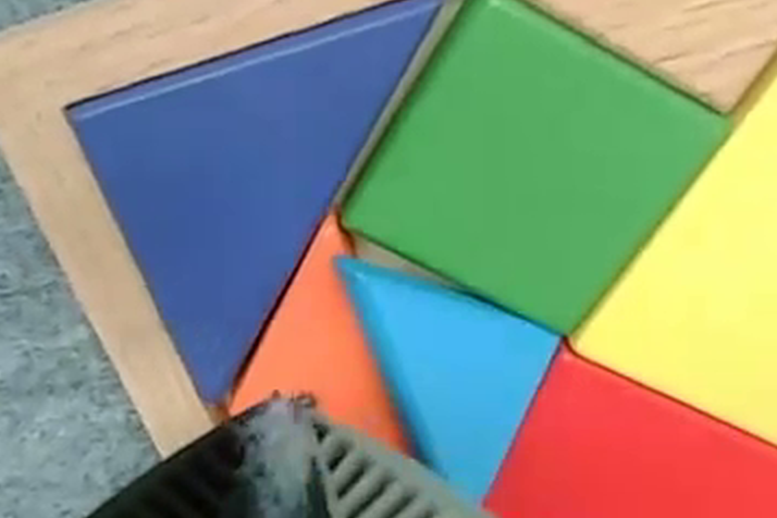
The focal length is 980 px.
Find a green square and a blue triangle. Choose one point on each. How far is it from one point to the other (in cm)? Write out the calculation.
Green square: pixel (536, 157), depth ≈ 12.1 cm
Blue triangle: pixel (233, 179), depth ≈ 12.5 cm
Offset in the image plane ≈ 3.8 cm
Depth offset = 12.5 − 12.1 = 0.4 cm
Total distance = √(offset in the image plane² + depth offset²) = √(3.8² + 0.4²) = 3.8 cm
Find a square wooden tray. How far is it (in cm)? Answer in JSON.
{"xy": [175, 3], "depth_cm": 11.4}
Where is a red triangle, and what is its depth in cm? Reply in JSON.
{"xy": [675, 482], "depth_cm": 14.7}
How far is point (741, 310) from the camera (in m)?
0.132
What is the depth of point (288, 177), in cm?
12.4
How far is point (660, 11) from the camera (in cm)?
11.3
